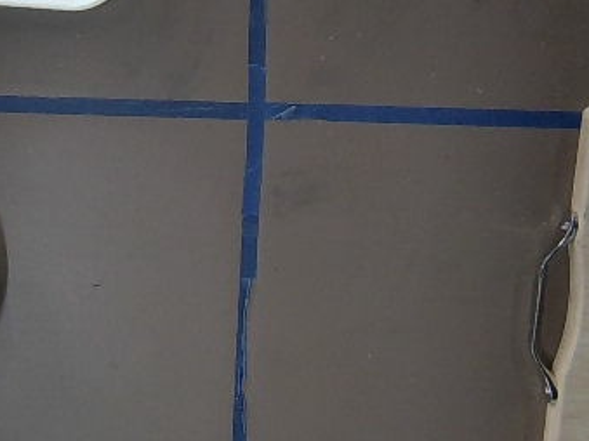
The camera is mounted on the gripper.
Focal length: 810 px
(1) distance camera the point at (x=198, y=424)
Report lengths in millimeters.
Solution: Estimated at 506 millimeters.
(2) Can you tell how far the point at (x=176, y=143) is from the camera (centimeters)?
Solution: About 47.0 centimeters.
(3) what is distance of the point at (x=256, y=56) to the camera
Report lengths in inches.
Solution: The depth is 18.2 inches.
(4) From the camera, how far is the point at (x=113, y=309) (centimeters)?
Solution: 48.8 centimeters.
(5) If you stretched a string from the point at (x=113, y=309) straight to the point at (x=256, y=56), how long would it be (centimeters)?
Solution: Best guess: 17.5 centimeters.
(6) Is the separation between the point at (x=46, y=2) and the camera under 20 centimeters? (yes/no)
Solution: No.
